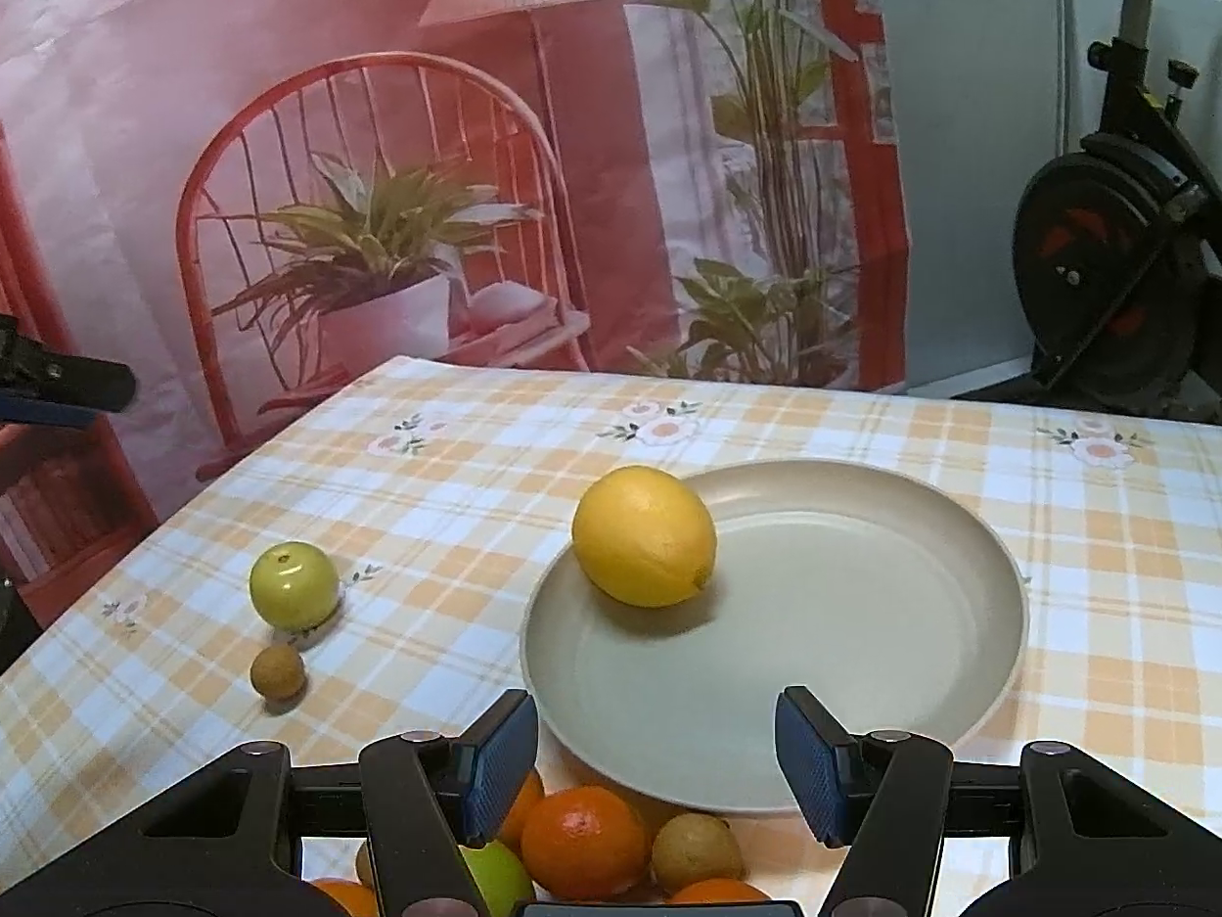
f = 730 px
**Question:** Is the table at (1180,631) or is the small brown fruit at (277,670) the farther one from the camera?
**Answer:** small brown fruit

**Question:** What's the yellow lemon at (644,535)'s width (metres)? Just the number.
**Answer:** 0.060

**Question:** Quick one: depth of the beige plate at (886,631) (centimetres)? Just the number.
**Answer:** 28.0

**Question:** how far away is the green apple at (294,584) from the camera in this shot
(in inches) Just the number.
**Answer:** 13.1

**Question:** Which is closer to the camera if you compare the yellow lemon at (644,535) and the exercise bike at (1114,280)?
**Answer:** yellow lemon

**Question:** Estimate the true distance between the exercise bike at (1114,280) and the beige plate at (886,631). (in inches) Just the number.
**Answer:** 44.8

